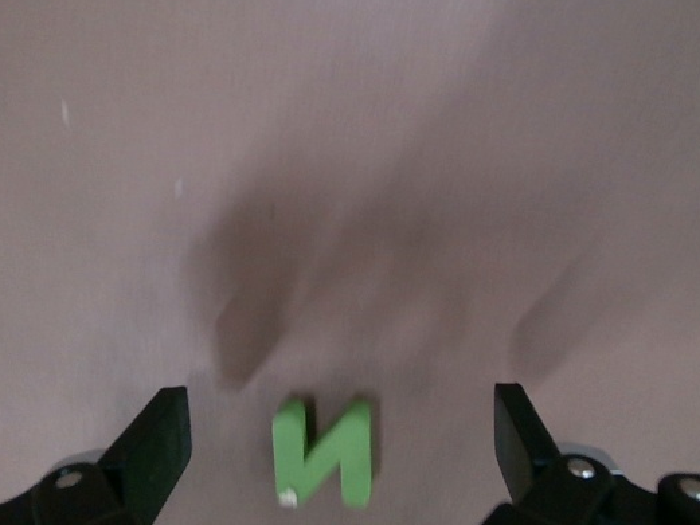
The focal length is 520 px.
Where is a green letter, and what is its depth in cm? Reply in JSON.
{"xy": [302, 465], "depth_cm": 15.9}
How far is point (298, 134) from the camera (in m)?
0.15
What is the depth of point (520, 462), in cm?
12.0
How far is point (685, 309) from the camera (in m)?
0.15
